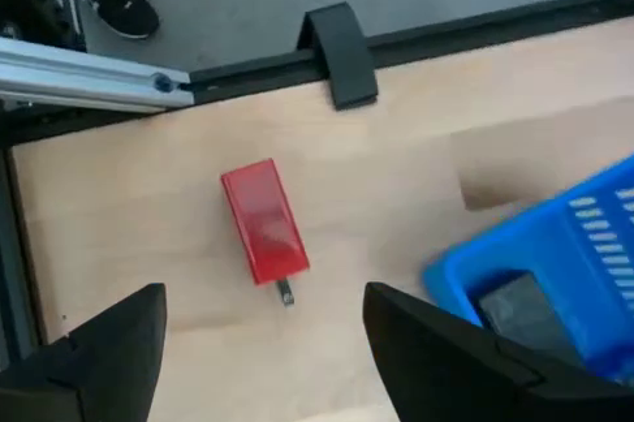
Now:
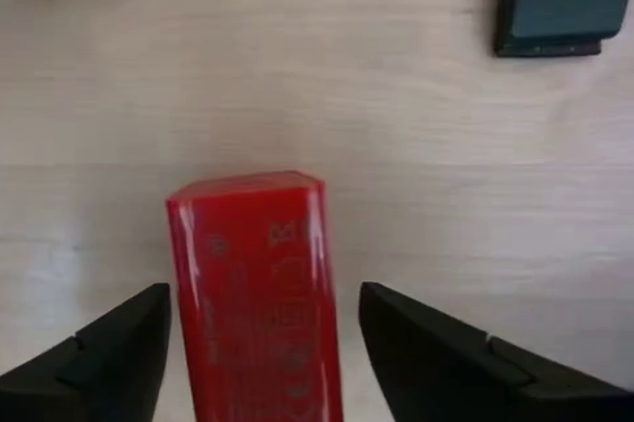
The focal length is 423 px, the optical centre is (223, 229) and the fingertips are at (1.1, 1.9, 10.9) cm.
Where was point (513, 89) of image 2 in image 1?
[348, 121]
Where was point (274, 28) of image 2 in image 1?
[244, 117]
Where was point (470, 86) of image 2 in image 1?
[329, 124]
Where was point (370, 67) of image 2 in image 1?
[288, 124]
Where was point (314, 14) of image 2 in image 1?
[260, 109]
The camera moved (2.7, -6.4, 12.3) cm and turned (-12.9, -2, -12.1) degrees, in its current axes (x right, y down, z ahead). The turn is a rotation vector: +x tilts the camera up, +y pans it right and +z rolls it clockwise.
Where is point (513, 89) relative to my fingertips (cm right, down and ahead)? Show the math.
Same point in image 1: (348, 121)
Lens distortion: small
With the camera's turn undone = (348, 121) rotated by (12.9, 2, 12.1) degrees = (408, 44)
Parallax in x = 408 - 513 = -105 px
Pixels from centre = 408 - 223 = 185 px
Depth = (focal length × move right - pixels from centre × move ahead) / parallax = (423 × 2.7 - 185 × 12.3) / (-105) = (1142.1 - 2275.5) / (-105) = -1133.4 / (-105) = 10.8 cm
Right of the camera ≈ 7.5 cm
Down from the camera ≈ -3.7 cm
From the fingertips = (right, down, depth) - fingertips = (7.5, -3.7, 10.8) - (1.1, 1.9, 10.9) = (6.4, -5.6, -0.1) cm
Between the fingers? no
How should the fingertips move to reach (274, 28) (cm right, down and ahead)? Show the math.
Same point in image 1: (244, 117)
Lens distortion: small
With the camera's turn undone = (244, 117) rotated by (12.9, 2, 12.1) degrees = (297, 16)
Parallax in x = 297 - 274 = 23 px
Pixels from centre = 297 - 223 = 74 px
Depth = (focal length × move right - pixels from centre × move ahead) / parallax = (423 × 2.7 - 74 × 12.3) / 23 = (1142.1 - 910.2) / 23 = 231.9 / 23 = 10.1 cm
Right of the camera = (x - centre x) × depth / focal length = (274 - 223) × 10.1 / 423 = 1.2 cm
Down from the camera = (y - centre y) × depth / focal length = (28 - 229) × 10.1 / 423 = -4.8 cm
From the fingertips = (right, down, depth) - fingertips = (1.2, -4.8, 10.1) - (1.1, 1.9, 10.9) = (0.1, -6.7, -0.8) cm
Between the fingers? no
